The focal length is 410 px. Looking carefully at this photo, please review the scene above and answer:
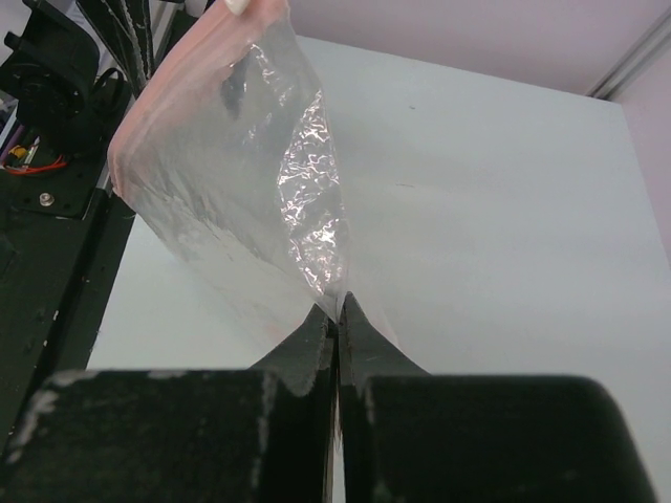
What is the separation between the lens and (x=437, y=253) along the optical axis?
19.95 inches

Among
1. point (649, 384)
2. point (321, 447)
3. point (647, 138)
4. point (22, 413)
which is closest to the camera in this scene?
point (321, 447)

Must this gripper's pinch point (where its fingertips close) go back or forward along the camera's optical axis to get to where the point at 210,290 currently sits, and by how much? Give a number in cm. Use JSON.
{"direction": "forward", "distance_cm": 29.0}

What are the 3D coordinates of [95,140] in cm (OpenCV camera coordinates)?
(-27.8, -12.9, 46.1)

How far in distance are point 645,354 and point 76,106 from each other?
0.695 metres

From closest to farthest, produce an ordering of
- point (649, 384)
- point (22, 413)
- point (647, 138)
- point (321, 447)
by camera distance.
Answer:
1. point (321, 447)
2. point (22, 413)
3. point (649, 384)
4. point (647, 138)

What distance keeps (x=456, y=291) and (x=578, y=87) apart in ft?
1.648

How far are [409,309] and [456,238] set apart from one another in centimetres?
12.0

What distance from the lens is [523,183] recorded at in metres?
0.579

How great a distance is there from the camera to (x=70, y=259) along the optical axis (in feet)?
1.386

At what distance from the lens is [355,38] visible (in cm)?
66.1

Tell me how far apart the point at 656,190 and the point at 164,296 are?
69.5 cm

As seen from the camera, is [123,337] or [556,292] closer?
[123,337]

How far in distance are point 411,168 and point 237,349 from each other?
325 mm

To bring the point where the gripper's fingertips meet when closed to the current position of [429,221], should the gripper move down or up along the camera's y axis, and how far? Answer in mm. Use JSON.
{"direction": "up", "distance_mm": 58}

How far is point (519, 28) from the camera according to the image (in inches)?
25.00

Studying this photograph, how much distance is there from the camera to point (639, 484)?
30mm

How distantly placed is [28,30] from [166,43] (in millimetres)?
246

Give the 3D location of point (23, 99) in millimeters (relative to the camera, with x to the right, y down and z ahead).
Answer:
(-295, -145, 378)

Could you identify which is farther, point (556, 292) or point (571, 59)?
point (571, 59)

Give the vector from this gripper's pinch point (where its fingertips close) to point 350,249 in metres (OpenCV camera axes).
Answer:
(0.013, -0.022, 0.338)

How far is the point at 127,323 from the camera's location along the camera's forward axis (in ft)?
1.346

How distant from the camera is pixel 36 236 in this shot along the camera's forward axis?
1.398 feet

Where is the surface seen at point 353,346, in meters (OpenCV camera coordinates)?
(0.003, 0.021, 0.095)

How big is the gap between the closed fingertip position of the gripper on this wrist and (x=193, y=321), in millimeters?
316

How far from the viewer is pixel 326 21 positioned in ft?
2.095
